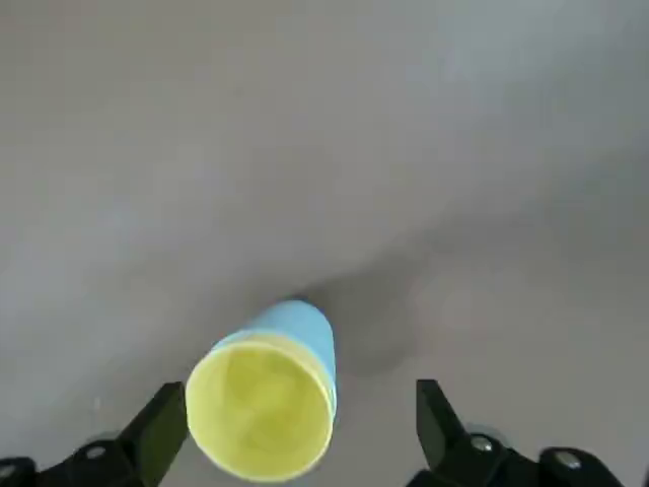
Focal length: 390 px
(1) Tell me which of pixel (560, 428) and the blue cup near (305, 323) sits nearer to the lens.
Solution: the blue cup near (305, 323)
(2) How far is it from the blue cup near (305, 323) over to pixel (560, 428)?
Solution: 20.5 centimeters
(3) Is the yellow cup near (262, 410) in front of pixel (2, 339), as seen from the camera? Write 1 for yes and 0 for no.
Solution: 1
(4) the depth at pixel (403, 359)?
Solution: 28.8 centimeters
